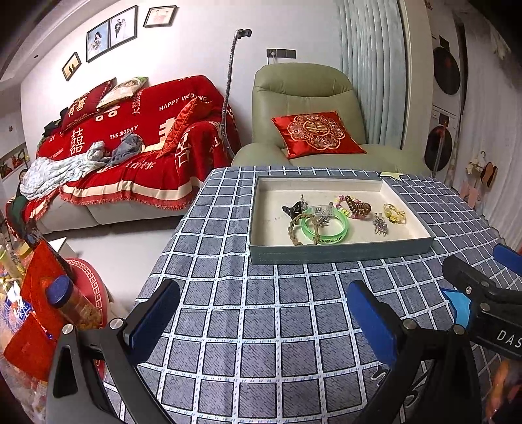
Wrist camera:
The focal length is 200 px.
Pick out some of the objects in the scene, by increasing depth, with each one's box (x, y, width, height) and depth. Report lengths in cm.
1. green bracelet: [300, 208, 49, 36], 27.9 cm
2. yellow hair tie: [383, 204, 23, 20], 31.7 cm
3. red cushion: [157, 98, 55, 60], 90.4 cm
4. sofa with red cover: [23, 76, 207, 157], 92.3 cm
5. red cushion: [272, 111, 94, 48], 93.9 cm
6. green leather armchair: [232, 63, 197, 112], 110.3 cm

